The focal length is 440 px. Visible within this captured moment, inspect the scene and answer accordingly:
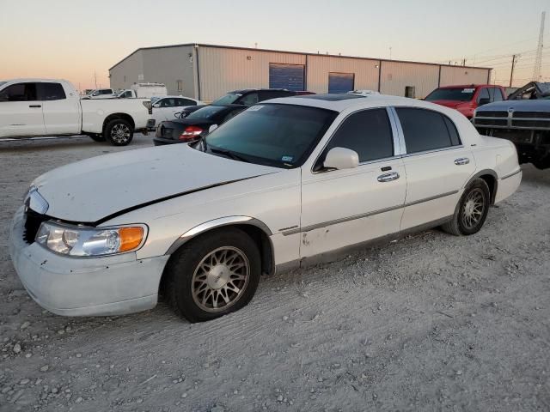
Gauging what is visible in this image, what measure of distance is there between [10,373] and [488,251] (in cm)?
441

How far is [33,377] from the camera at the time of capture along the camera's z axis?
8.45 ft

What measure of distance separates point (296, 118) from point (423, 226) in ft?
5.64

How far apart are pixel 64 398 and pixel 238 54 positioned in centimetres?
3305

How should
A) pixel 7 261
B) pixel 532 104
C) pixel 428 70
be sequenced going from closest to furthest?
pixel 7 261, pixel 532 104, pixel 428 70

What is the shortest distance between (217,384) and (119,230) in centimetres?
110

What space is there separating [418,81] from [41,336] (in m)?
44.2

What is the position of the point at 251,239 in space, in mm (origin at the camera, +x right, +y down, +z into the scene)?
(-176, 253, 3240)

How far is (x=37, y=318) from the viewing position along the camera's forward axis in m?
3.19

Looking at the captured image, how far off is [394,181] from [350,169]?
526mm

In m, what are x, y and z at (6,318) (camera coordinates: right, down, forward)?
(-1.95, 0.82, 3.16)

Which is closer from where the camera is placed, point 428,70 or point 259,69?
point 259,69

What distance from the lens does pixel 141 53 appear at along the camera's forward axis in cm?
3988

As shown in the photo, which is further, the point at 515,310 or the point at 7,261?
the point at 7,261

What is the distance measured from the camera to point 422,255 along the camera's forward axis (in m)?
4.55

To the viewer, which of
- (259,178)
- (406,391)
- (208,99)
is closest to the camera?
(406,391)

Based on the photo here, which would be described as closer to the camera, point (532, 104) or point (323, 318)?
point (323, 318)

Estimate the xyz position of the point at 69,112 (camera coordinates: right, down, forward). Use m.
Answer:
(-5.47, -2.50, 11.55)

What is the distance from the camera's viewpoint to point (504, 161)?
5223mm

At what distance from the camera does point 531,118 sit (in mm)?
7406

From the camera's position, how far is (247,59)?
3338 centimetres

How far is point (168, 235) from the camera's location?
9.19ft

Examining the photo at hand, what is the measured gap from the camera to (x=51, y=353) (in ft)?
9.22
